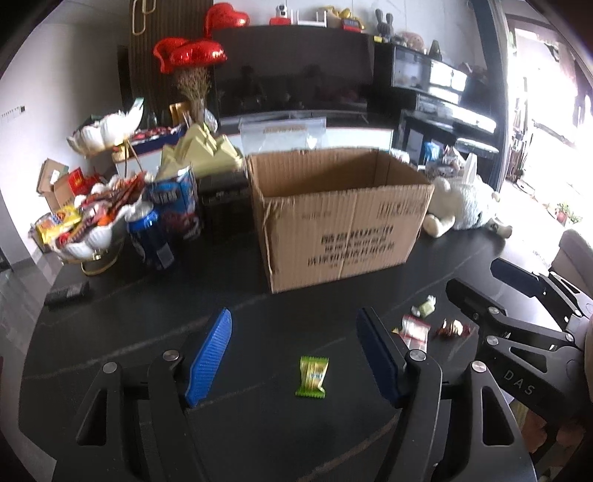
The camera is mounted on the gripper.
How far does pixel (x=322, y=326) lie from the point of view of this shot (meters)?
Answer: 0.279 m
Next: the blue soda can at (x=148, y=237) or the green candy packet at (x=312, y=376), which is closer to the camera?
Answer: the green candy packet
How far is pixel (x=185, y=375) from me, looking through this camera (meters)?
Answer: 0.065 m
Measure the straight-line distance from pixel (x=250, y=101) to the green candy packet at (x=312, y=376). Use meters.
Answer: 1.654 m
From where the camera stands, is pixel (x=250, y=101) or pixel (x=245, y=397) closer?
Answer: pixel (x=245, y=397)
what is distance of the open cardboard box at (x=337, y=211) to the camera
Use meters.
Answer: 0.243 m
